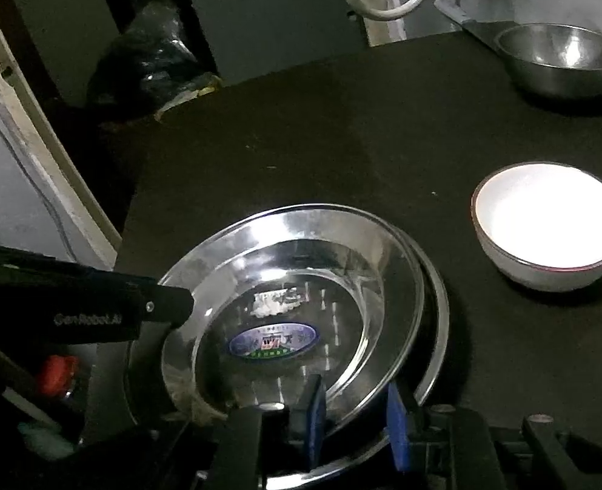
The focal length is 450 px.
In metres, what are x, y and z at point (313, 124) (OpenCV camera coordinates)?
(0.010, -0.118, 0.432)

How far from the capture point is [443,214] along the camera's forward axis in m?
0.294

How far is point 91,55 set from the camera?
1669 mm

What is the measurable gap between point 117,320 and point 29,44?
0.962 m

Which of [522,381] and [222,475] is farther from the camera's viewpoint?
[522,381]

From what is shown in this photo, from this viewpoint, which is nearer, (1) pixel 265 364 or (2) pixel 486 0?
(1) pixel 265 364

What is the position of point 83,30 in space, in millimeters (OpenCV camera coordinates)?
(-950, -920, 1606)

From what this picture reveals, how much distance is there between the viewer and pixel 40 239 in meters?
0.970

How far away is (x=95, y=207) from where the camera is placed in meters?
1.009

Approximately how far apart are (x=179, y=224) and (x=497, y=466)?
0.343 m

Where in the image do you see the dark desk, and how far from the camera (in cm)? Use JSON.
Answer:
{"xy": [350, 132], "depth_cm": 40.3}

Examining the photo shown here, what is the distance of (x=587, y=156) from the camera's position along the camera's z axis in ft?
0.972

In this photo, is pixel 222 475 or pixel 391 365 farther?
pixel 391 365

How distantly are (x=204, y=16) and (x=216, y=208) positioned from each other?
0.916m

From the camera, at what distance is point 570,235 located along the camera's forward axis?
215 mm

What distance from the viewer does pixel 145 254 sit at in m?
0.359

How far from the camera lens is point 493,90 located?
398 millimetres

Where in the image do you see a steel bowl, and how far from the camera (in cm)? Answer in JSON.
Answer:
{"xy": [562, 56], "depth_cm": 36.1}

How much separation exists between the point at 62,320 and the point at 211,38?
113.7cm
